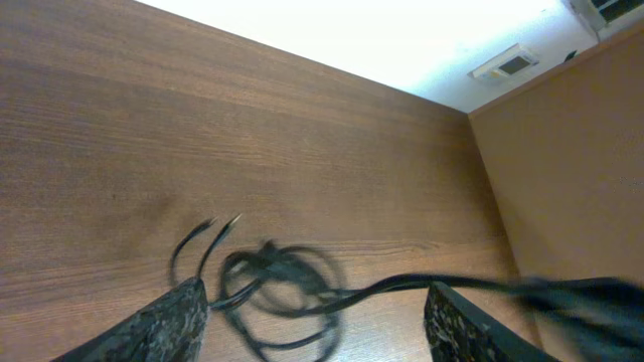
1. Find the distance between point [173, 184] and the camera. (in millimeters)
440 mm
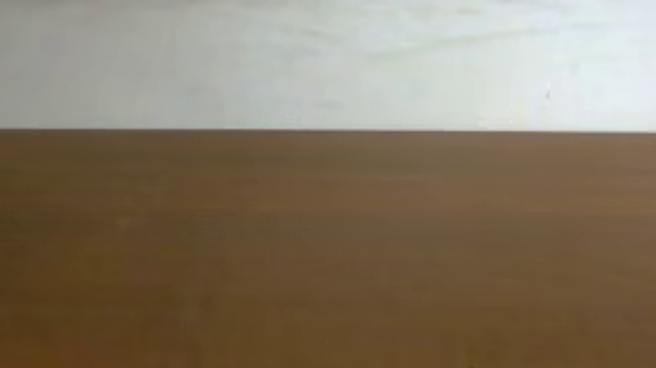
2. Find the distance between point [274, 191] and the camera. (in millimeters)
536 mm
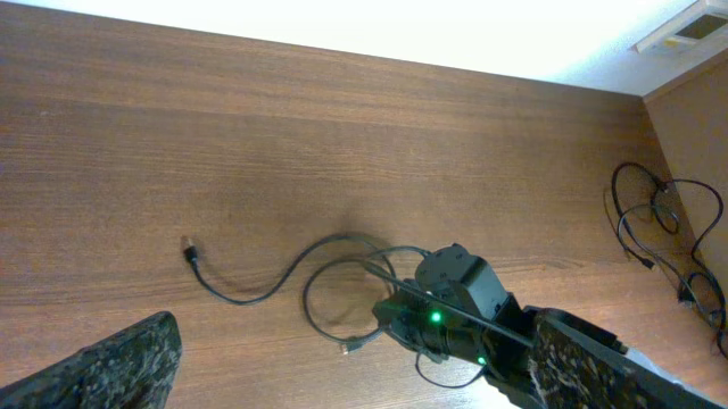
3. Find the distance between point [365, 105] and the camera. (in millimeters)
658 mm
